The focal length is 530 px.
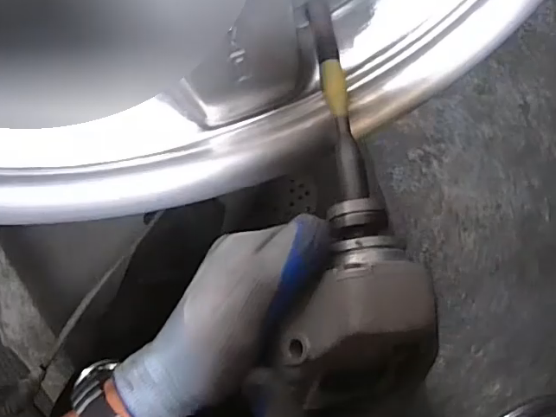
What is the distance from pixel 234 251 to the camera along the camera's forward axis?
0.277 m

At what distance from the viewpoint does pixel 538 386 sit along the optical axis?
54.04 inches

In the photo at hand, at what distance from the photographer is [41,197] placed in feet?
0.848

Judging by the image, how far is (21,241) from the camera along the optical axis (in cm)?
110.4

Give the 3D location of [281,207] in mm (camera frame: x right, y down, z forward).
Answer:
(7, -3, 1125)

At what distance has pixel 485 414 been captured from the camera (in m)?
1.396

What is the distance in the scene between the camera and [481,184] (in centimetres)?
117.9

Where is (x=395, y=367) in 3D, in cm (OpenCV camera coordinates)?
(6.5, 8.3, 27.0)

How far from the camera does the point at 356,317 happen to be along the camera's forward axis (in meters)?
0.219

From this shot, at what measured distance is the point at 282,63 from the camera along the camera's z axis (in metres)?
0.266

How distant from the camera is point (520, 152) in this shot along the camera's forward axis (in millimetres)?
1162
